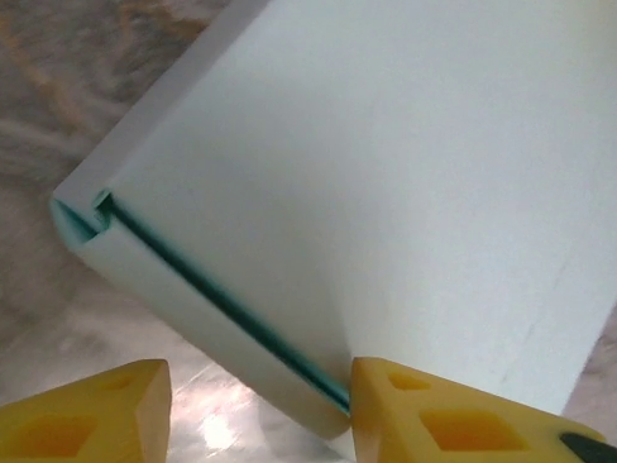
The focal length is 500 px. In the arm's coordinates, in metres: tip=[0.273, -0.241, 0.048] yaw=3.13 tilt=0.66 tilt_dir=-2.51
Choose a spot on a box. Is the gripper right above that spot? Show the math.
Box: at (220, 314)
Where the gripper would land: (258, 387)
Gap right in the picture ≈ -0.008 m
Gap up in the picture ≈ 0.015 m
Picture right, in the arm's axes = (cos(yaw), sin(yaw)) = (cos(3.13), sin(3.13)) = (-1.000, 0.012)
Picture up, in the arm's axes = (-sin(yaw), cos(yaw)) = (-0.012, -1.000)
Move = gap right × picture right + gap up × picture up = -0.008 × (-1.000, 0.012) + 0.015 × (-0.012, -1.000) = (0.008, -0.015) m
Target = tip + move = (0.273, -0.241) + (0.008, -0.015) = (0.281, -0.256) m
Length of the move = √(0.008² + (-0.015)²) = 0.017 m
Lined up (within 0.02 m)? 0.017 < 0.02, so yes
